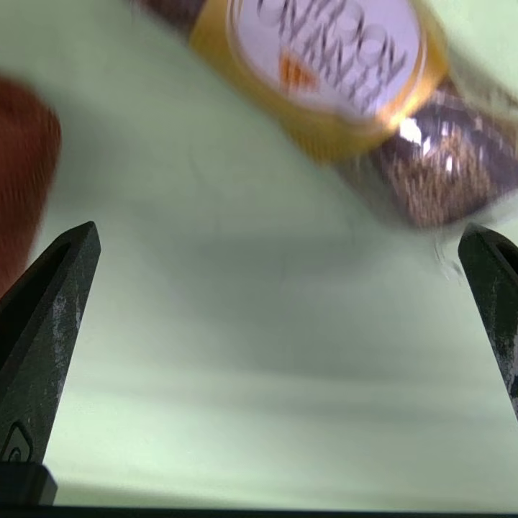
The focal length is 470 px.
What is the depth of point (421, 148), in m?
0.092
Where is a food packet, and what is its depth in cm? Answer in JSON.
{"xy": [393, 114], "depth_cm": 8.8}
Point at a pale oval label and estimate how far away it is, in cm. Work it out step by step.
Location: (329, 49)
Edges: (244, 61), (416, 61)
Apparent span = 416 - 244 = 172 px
Real span ≈ 3.2 cm
Depth = focal length · real span / apparent span = 470 · 3.2 / 172 = 8.7 cm
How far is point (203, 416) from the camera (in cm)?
18.4
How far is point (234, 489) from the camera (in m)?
0.201
